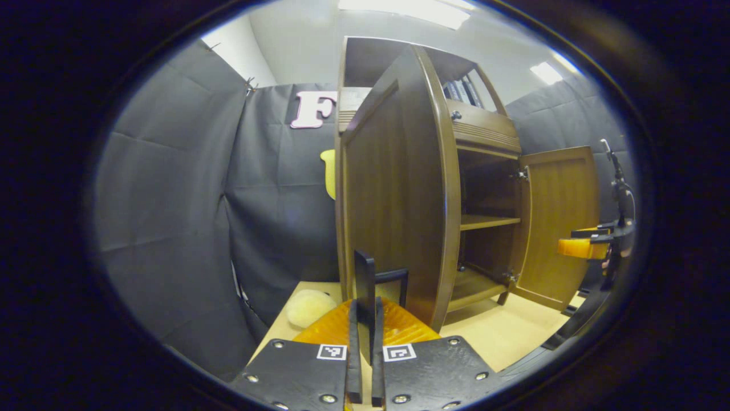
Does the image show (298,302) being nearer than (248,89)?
Yes

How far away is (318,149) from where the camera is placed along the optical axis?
3.034 ft

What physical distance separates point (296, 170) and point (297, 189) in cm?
11.8

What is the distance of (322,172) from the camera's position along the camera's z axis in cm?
93.2

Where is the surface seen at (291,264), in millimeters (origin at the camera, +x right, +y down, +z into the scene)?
(-405, 352, 916)

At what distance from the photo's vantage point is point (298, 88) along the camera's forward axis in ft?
2.924

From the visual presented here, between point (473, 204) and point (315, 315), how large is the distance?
82.6 centimetres

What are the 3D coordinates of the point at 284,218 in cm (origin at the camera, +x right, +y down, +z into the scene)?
(-41.6, 6.0, 88.9)

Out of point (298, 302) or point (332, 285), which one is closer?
point (298, 302)

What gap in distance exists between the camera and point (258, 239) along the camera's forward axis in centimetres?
86.2

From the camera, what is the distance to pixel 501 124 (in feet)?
1.223

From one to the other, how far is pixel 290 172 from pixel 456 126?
815mm

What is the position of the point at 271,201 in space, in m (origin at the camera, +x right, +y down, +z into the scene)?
(-0.487, -0.042, 0.870)

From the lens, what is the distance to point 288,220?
0.895 meters

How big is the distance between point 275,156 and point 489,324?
1333mm

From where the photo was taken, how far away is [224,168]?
789mm

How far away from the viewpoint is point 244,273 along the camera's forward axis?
84.4cm

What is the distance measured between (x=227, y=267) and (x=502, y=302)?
1369 millimetres

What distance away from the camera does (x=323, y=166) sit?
93.2 centimetres

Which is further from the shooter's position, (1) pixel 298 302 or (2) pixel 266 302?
(2) pixel 266 302

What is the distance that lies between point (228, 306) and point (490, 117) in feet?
4.906
